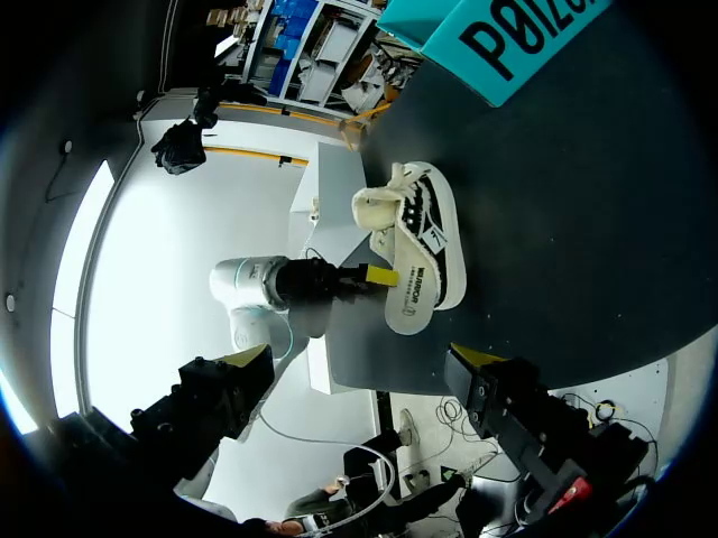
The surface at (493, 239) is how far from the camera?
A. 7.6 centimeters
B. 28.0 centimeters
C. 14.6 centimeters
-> B
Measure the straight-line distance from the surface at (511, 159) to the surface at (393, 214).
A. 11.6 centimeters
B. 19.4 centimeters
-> B
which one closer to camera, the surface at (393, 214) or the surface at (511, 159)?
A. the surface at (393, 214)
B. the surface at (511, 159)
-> B
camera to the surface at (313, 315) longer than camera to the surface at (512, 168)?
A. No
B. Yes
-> B
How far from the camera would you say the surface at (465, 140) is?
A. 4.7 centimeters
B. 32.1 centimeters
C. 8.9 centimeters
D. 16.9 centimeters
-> B
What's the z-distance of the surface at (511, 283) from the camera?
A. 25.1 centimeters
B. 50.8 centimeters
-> A
